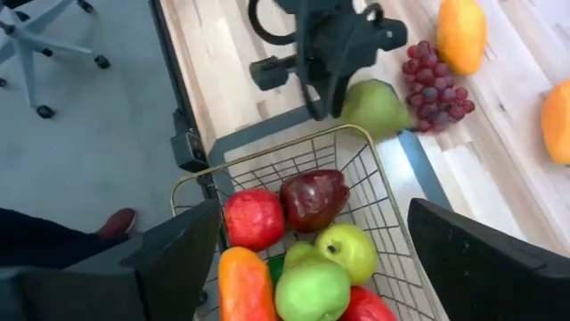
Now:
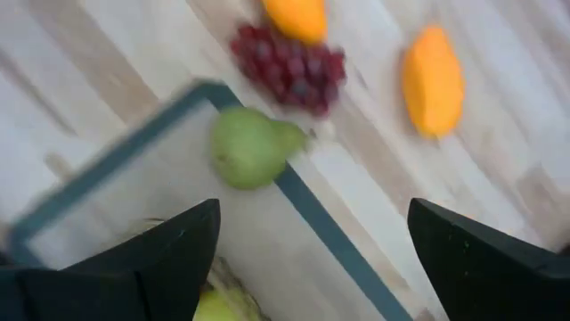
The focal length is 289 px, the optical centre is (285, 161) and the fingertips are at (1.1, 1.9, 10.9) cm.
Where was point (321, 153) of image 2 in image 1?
[452, 151]
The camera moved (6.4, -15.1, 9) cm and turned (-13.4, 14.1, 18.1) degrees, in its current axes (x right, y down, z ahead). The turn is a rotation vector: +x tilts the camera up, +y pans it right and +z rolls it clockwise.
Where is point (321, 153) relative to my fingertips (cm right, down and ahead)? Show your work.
Same point in image 1: (452, 151)
Lens distortion: small
With the camera's turn undone = (452, 151) rotated by (13.4, -14.1, -18.1) degrees = (354, 48)
Parallax in y = 48 - 153 = -105 px
Pixels from centre = 48 - 161 = -113 px
Depth = (focal length * move down - pixels from centre * move ahead) / parallax = (289 * (-15.1) - (-113) * 9) / (-105) = (-4363.9 - (-1017)) / (-105) = -3346.9 / (-105) = 31.9 cm
Right of the camera = (x - centre x) * depth / focal length = (321 - 285) * 31.9 / 289 = 4.0 cm
Down from the camera = (y - centre y) * depth / focal length = (153 - 161) * 31.9 / 289 = -0.9 cm
From the fingertips = (right, down, depth) - fingertips = (4.0, -0.9, 31.9) - (1.1, 1.9, 10.9) = (2.9, -2.8, 21.0) cm
If I closed now, would that point be between the fingertips? no
